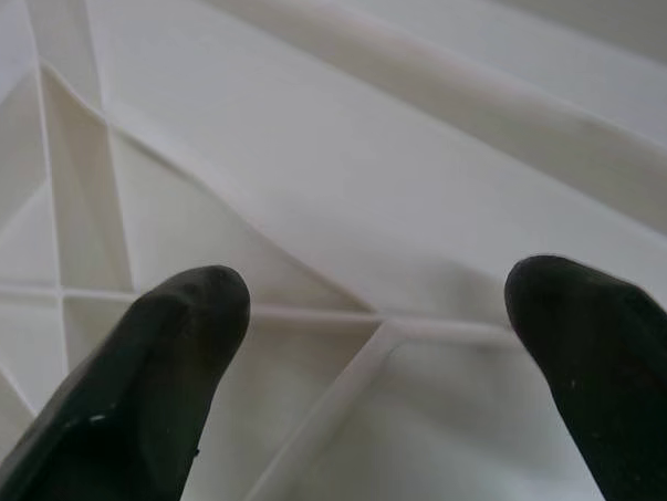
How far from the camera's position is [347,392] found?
0.406 feet

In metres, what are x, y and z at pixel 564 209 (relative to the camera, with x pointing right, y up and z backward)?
(0.067, 0.012, -0.129)

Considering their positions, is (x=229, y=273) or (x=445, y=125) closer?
(x=229, y=273)

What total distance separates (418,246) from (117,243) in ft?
0.324

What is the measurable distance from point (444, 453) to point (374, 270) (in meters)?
0.052

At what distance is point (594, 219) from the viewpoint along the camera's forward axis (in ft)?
0.416

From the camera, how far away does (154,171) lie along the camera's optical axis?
0.523ft

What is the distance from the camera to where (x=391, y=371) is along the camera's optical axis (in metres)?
0.123

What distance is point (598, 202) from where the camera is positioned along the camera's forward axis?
0.127 metres

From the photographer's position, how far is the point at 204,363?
0.258ft

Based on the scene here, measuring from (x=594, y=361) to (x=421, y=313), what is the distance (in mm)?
56

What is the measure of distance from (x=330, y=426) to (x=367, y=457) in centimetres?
1.3

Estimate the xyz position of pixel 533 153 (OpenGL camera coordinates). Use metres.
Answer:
(0.061, 0.029, -0.134)

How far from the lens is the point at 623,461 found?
65mm

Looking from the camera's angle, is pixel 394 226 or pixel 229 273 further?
pixel 394 226

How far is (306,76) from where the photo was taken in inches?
6.35

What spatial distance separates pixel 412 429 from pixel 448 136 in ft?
0.293

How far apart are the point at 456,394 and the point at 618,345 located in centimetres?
5.8

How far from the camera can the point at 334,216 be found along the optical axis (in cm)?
14.3

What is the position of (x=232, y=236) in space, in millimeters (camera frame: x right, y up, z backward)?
(-33, 5, -147)
